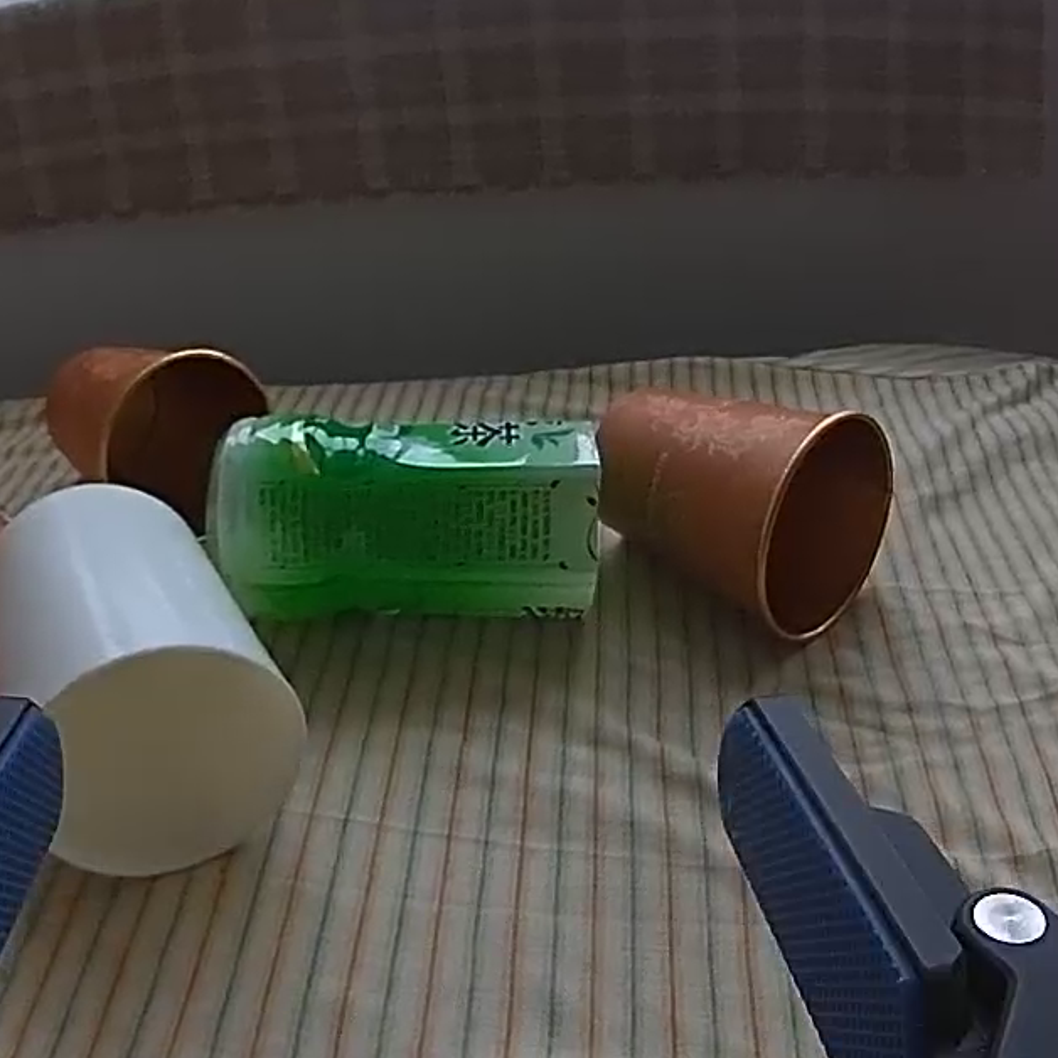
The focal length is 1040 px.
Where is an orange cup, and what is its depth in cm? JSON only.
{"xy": [770, 502], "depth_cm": 27.0}
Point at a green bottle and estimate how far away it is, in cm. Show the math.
Location: (322, 518)
Endpoints: (209, 517), (597, 517)
Size in the image = 597 - 209 = 388 px
Real size: about 11.3 cm
Distance from the camera = focal length * real size / size in the image = 1040 * 11.3 / 388 = 30.3 cm
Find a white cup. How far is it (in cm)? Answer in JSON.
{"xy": [117, 624], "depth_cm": 22.9}
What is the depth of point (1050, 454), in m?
0.357
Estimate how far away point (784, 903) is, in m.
0.091
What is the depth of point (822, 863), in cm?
8.3
